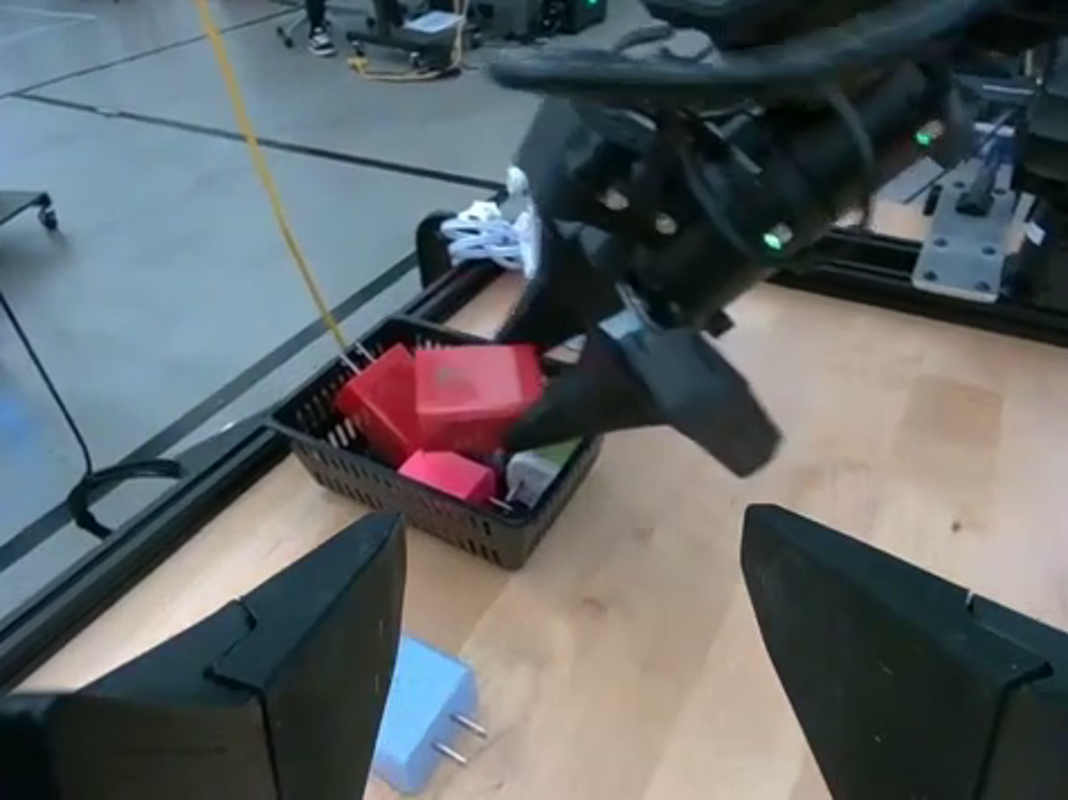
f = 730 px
Question: Which of the basket and the light-blue plug block at 435,684 is the camera farther from?
A) the basket
B) the light-blue plug block
Answer: A

Question: how wide the red plug block at 480,380 is?
A) 0.082 m
B) 0.052 m
C) 0.129 m
D) 0.204 m
Answer: B

Question: Depth to the red plug block at 480,380, please.
A) 0.325 m
B) 0.490 m
C) 0.740 m
Answer: A

